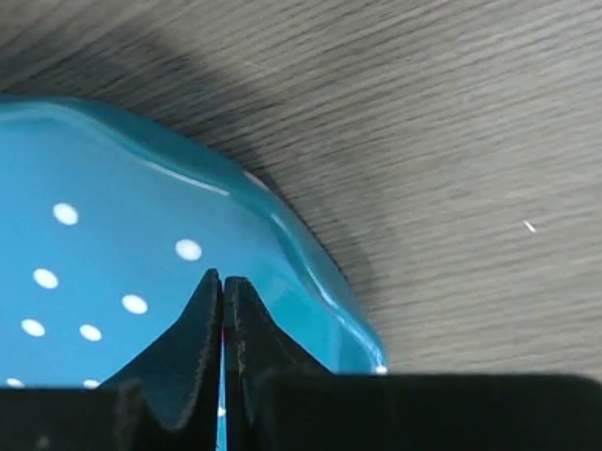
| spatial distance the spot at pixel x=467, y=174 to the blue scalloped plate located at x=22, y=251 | 0.132 m. |
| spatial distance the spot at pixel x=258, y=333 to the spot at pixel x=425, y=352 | 0.104 m. |
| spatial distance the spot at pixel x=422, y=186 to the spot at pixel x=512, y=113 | 0.028 m. |
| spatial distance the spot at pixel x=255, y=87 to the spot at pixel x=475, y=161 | 0.055 m. |
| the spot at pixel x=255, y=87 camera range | 0.145 m. |
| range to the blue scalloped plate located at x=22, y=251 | 0.182 m. |
